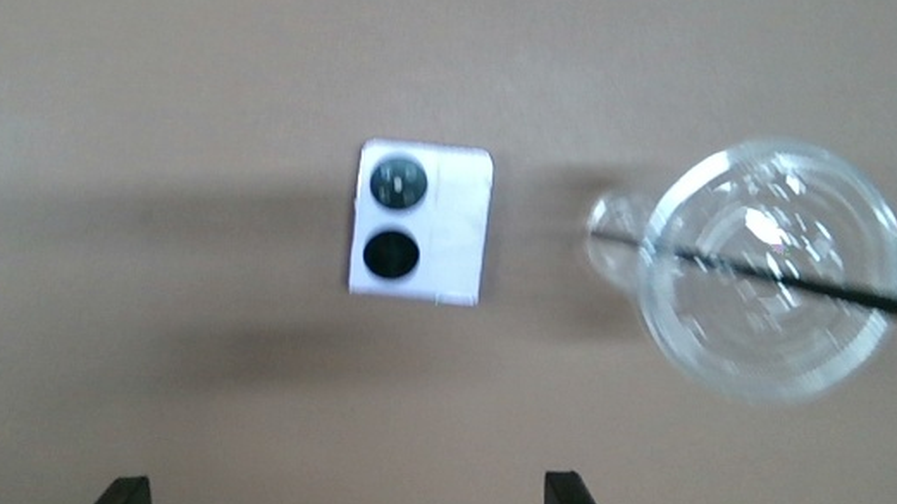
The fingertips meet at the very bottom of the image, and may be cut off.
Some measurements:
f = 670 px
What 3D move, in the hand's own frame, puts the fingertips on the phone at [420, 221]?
2.9 cm to the right, 4.6 cm up, 22.8 cm forward

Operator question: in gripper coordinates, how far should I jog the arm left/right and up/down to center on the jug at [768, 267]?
15.8 cm to the right, 3.9 cm up

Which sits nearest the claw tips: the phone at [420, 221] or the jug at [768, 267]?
jug

